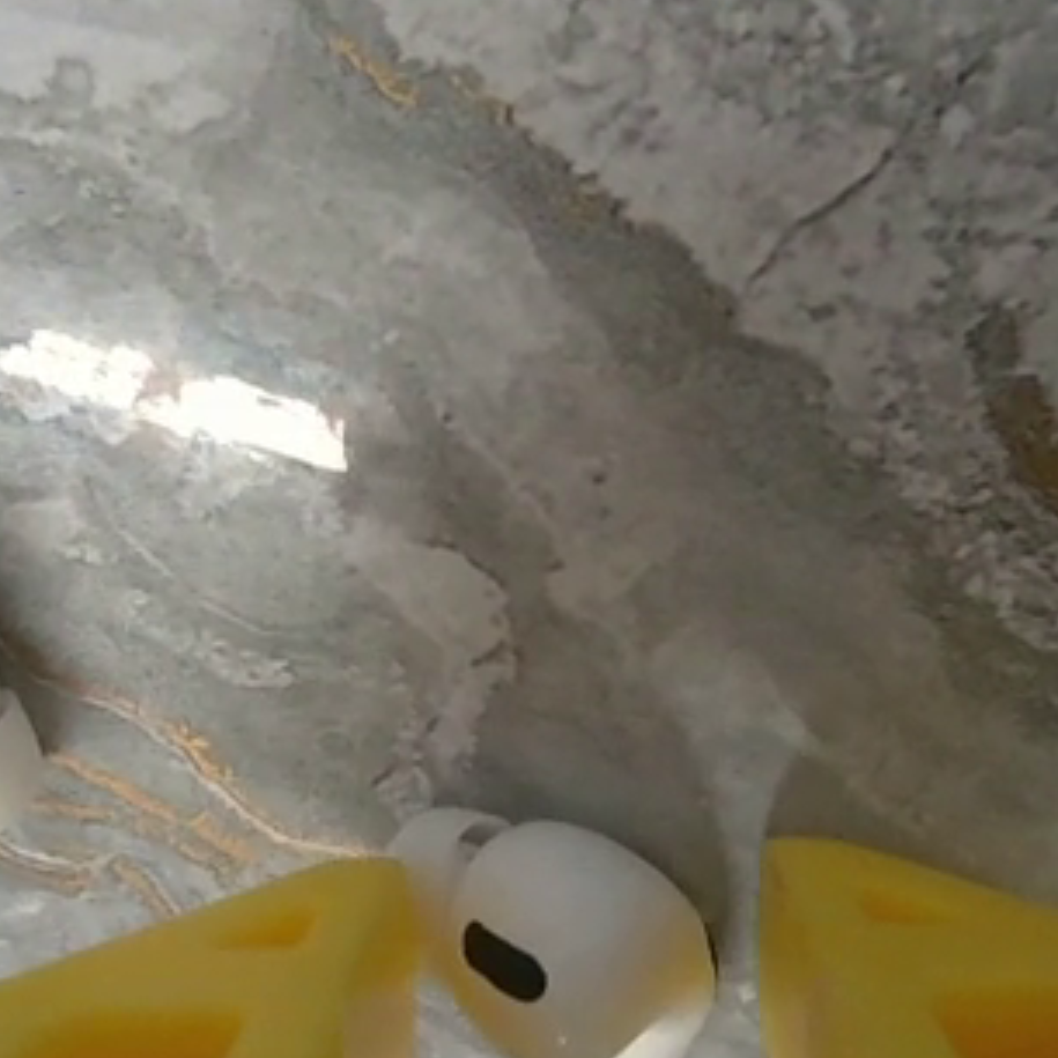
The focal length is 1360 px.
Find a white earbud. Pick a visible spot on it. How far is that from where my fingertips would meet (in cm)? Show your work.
Where the fingertips would meet: pixel (586, 908), depth ≈ 9.4 cm
White earbud: pixel (560, 934), depth ≈ 8.6 cm
Forward = object depth - fingertip depth = 8.6 - 9.4 = -0.8 cm
Right of the fingertips ≈ -0.2 cm
Down from the fingertips ≈ -0.1 cm
Total distance = sqrt(forward^2 + right^2 + down^2) = sqrt((-0.8)^2 + (-0.2)^2 + (-0.1)^2) = 0.8 cm
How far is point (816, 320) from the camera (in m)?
0.075
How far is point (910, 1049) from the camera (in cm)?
6.4
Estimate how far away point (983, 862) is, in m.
0.088
